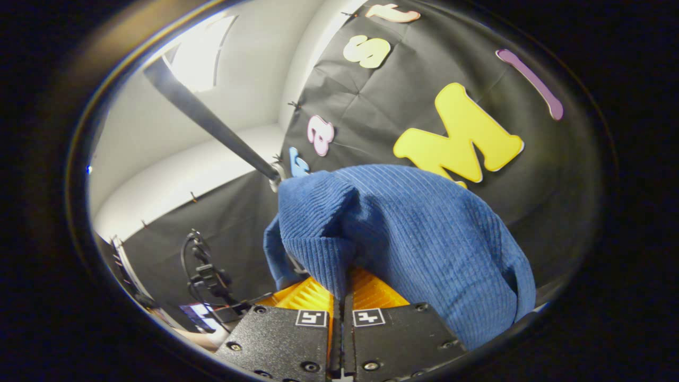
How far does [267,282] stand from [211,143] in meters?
2.019

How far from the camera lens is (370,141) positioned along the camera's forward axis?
60.6 cm

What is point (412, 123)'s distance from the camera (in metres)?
0.465

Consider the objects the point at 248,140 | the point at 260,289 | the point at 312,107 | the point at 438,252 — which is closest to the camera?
the point at 438,252

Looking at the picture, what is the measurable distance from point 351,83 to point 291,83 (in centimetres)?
137.0

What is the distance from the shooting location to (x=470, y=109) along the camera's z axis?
1.007 ft

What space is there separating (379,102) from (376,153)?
228 mm

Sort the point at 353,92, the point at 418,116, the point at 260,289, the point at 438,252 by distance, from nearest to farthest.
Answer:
the point at 438,252 < the point at 418,116 < the point at 353,92 < the point at 260,289

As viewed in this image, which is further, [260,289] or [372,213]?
[260,289]

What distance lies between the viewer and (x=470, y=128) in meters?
0.333

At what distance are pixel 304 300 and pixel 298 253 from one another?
0.037m

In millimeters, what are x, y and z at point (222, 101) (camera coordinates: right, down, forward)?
(-1325, -1194, 1284)

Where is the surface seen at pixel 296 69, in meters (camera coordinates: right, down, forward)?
(-0.485, -1.572, 1.334)

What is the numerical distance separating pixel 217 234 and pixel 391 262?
1488 millimetres

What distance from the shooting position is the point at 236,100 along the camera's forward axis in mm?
1398

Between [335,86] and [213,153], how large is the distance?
1.833 meters

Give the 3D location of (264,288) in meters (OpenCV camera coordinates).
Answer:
(-0.593, 0.835, 1.056)

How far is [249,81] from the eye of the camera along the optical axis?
127.0 cm

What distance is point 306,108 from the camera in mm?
822

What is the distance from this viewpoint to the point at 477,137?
326 millimetres

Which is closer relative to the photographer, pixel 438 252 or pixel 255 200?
pixel 438 252

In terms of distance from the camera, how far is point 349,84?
601mm
